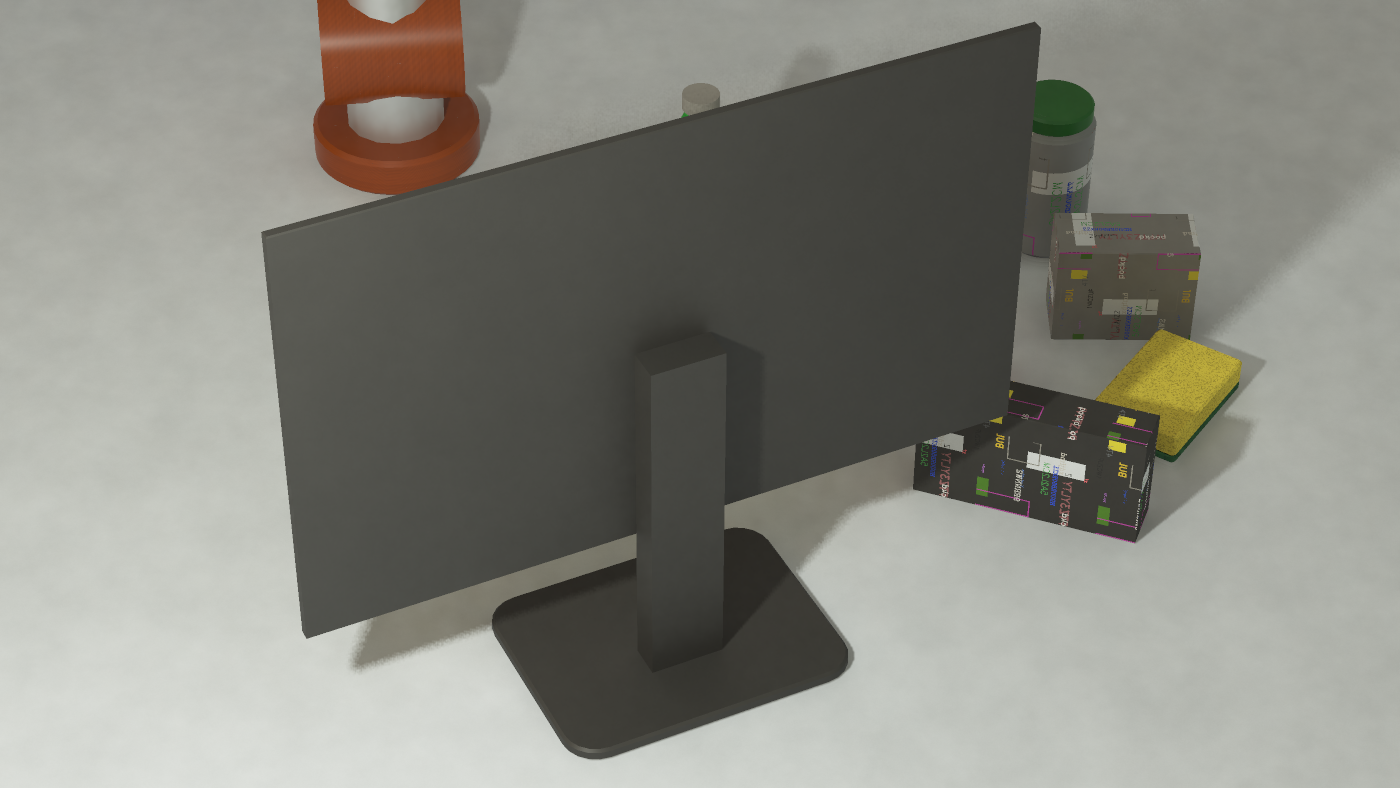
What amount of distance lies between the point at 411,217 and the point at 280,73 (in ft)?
3.082

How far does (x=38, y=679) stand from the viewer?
2.237 meters

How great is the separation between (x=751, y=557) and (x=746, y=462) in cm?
15.6

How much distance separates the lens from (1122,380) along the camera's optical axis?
2.458m

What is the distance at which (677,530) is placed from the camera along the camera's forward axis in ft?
7.074

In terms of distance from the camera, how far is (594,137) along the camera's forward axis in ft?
9.034

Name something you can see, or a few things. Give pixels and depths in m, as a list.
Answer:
- jar (1058,160): 2.553 m

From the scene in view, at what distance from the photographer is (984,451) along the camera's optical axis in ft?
7.707

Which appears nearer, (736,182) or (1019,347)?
(736,182)

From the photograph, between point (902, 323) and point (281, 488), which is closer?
point (902, 323)

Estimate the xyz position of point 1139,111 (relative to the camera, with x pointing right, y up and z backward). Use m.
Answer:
(0.387, 0.249, -2.789)

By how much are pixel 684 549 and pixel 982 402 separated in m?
0.251

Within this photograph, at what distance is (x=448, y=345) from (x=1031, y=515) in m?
0.563

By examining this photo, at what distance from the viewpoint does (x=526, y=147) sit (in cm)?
274.1

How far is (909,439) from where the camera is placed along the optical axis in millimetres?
2248

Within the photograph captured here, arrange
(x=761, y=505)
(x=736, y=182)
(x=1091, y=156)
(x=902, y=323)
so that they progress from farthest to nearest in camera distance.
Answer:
1. (x=1091, y=156)
2. (x=761, y=505)
3. (x=902, y=323)
4. (x=736, y=182)

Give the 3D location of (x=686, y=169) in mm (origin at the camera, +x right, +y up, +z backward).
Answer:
(-9, 142, -2004)

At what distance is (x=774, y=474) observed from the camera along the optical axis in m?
2.206
